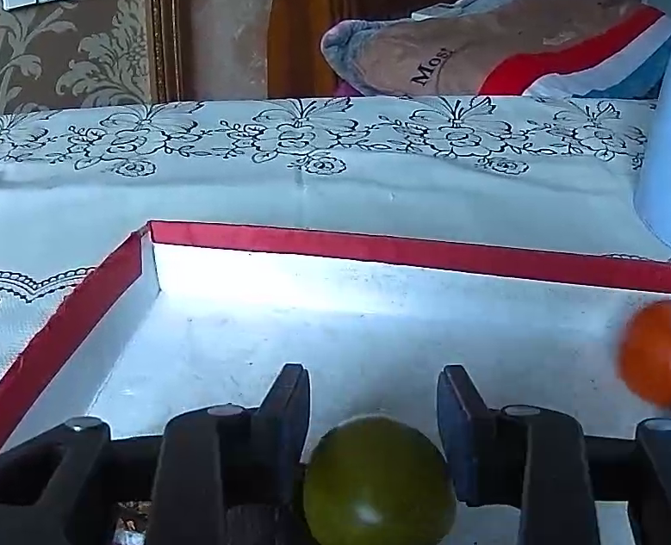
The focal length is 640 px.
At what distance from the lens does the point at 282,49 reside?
1112mm

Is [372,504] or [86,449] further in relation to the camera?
[372,504]

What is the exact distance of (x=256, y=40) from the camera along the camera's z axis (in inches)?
44.31

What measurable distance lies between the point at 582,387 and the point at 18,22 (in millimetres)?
806

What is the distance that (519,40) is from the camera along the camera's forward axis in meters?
1.085

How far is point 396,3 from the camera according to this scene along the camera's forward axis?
1161 mm

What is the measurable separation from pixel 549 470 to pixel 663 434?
0.90 inches

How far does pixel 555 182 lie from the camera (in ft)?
1.291

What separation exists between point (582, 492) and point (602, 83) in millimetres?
1202

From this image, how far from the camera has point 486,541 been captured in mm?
175

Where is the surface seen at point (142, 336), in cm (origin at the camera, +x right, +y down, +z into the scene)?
(-7.8, 2.6, 25.3)

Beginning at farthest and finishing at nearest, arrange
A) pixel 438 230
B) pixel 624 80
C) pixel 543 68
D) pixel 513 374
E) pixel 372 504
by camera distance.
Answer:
pixel 624 80 > pixel 543 68 > pixel 438 230 > pixel 513 374 > pixel 372 504

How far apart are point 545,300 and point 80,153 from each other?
12.77 inches

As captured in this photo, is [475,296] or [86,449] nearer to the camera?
[86,449]

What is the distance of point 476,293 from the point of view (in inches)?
10.14

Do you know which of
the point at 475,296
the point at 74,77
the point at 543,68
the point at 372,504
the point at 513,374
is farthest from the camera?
the point at 543,68

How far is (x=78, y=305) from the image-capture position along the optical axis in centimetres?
22.3

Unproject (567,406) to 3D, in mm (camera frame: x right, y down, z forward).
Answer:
(83, 50, 221)

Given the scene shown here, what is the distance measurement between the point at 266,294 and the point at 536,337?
113 millimetres

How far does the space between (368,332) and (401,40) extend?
0.847 metres

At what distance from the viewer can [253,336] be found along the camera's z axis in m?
0.256

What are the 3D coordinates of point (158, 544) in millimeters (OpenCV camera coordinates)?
(-21, 31, 68)

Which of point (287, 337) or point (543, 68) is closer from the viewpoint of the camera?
point (287, 337)
